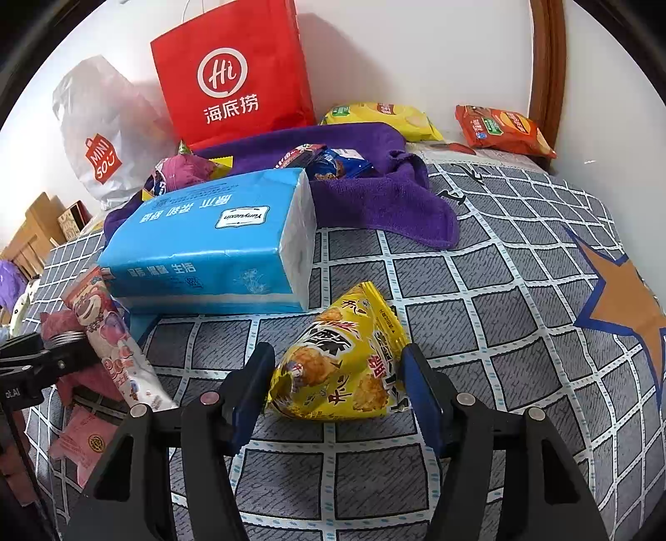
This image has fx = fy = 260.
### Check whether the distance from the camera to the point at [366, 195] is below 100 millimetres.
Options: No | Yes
No

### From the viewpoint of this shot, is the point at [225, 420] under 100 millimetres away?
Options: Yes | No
Yes

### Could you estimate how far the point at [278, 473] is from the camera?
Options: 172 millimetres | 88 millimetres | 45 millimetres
88 millimetres

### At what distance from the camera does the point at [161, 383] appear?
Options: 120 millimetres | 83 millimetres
120 millimetres

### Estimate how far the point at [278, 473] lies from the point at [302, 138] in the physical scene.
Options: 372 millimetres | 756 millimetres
372 millimetres

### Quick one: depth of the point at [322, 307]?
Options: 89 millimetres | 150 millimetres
150 millimetres

